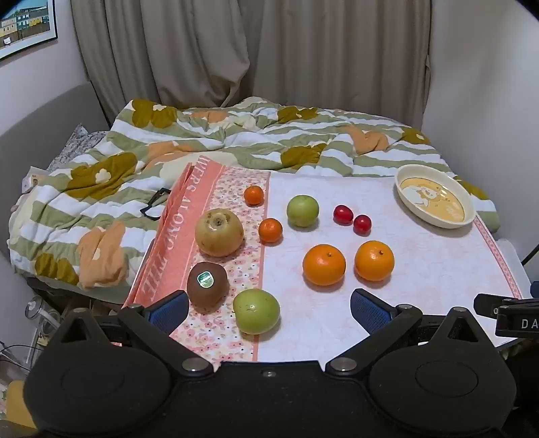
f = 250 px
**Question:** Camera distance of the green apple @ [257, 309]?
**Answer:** The camera sees the green apple @ [257, 309] at a depth of 0.264 metres.

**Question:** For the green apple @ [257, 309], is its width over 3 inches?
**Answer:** nope

